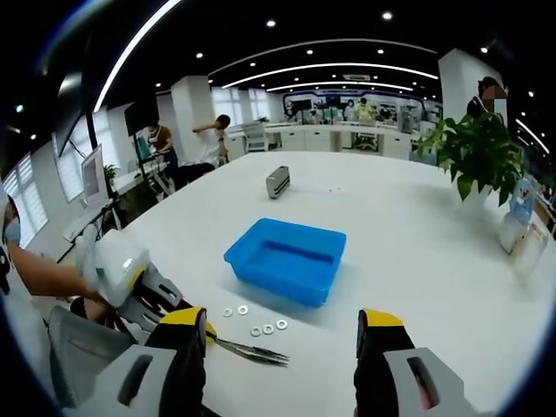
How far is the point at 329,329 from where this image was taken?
0.205m

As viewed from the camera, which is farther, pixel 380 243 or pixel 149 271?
pixel 380 243

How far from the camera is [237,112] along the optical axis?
4.990 m

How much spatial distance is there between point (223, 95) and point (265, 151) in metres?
3.448

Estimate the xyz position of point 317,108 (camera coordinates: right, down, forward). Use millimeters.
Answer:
(1171, -3595, 4956)

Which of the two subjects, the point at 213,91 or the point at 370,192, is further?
the point at 213,91

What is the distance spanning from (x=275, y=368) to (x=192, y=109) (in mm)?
4143

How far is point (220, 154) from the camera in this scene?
7.281 ft

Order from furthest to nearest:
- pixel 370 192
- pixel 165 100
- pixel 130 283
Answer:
1. pixel 165 100
2. pixel 370 192
3. pixel 130 283

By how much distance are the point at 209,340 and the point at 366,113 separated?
5411mm

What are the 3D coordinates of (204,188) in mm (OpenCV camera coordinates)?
(-322, -140, 723)

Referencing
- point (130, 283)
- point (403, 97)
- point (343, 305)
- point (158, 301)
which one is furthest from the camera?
point (403, 97)

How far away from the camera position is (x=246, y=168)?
2.893 ft

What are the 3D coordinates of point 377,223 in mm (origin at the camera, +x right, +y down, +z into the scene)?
(224, 6, 383)

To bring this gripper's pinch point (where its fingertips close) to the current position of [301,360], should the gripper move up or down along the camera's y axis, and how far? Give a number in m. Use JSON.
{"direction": "down", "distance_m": 0.106}

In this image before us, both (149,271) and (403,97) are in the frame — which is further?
(403,97)

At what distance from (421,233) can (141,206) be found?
109.75 inches

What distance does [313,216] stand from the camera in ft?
1.438

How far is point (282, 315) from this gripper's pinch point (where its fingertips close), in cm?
12.9

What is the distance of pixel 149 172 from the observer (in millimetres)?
1682

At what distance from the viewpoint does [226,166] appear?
984 mm

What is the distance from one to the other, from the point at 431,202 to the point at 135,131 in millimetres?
2255

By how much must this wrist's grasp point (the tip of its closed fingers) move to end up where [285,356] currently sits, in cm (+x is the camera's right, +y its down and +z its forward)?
(0.2, 10.5, 5.6)

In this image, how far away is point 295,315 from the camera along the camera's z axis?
0.231 m

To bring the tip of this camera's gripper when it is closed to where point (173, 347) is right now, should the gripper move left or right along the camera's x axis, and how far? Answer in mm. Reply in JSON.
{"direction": "left", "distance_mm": 70}

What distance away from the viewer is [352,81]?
4147mm

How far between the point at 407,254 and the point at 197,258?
1.391ft
